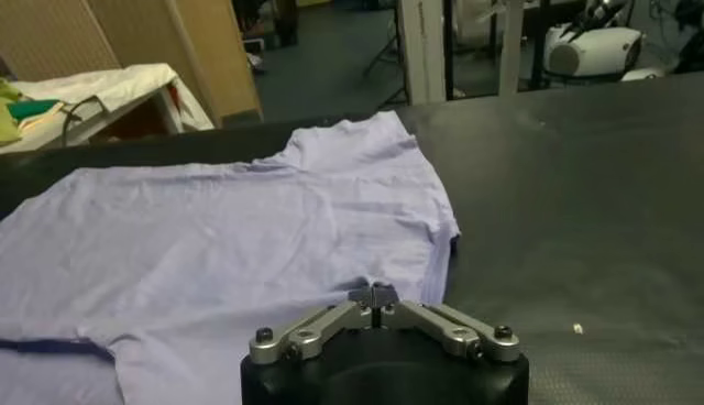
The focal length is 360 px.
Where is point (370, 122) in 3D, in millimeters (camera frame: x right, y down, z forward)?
(22, -120, 502)

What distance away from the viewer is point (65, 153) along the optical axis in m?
0.655

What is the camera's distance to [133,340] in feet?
0.905

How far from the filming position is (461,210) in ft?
1.102

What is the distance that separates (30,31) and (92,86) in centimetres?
142.7

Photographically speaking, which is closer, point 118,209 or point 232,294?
point 232,294

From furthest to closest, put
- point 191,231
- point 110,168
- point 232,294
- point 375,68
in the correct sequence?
point 375,68
point 110,168
point 191,231
point 232,294

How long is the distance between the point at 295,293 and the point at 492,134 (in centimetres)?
29.7

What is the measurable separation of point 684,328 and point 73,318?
454 mm

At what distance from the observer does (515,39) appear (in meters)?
1.275

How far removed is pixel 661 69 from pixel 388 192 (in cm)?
199.3

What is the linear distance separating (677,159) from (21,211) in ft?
2.512

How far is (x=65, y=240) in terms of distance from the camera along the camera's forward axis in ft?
1.373

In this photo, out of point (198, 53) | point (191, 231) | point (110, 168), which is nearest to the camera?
point (191, 231)

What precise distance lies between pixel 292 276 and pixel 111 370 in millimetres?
147

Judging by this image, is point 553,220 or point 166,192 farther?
point 166,192

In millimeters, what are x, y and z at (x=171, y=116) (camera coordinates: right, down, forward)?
(-612, -310, 1203)

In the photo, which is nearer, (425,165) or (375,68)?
(425,165)

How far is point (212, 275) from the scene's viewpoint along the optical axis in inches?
12.85

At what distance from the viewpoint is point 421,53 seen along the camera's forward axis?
115.3cm

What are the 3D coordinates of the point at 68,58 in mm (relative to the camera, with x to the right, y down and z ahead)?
(-1650, -867, 2071)

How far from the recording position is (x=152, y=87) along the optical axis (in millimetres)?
1070

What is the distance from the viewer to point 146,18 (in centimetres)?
198.7
